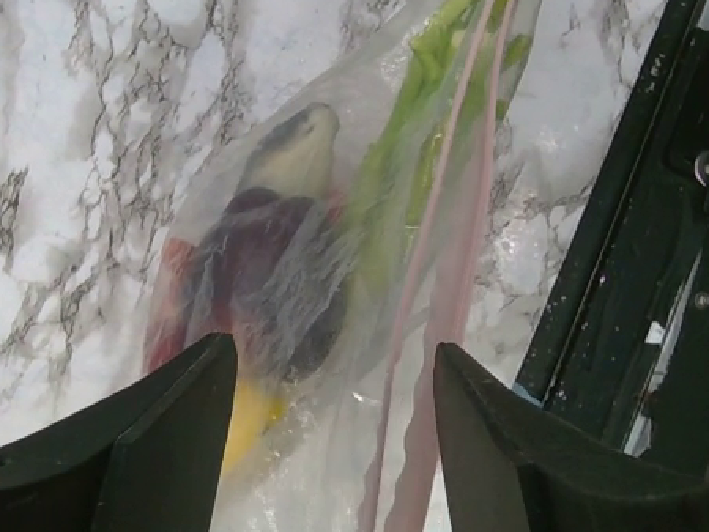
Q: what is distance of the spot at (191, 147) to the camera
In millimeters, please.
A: 439 mm
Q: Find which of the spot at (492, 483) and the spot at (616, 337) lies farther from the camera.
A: the spot at (616, 337)
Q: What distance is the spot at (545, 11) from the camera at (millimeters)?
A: 462 mm
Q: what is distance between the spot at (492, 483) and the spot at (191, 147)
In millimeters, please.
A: 393 mm
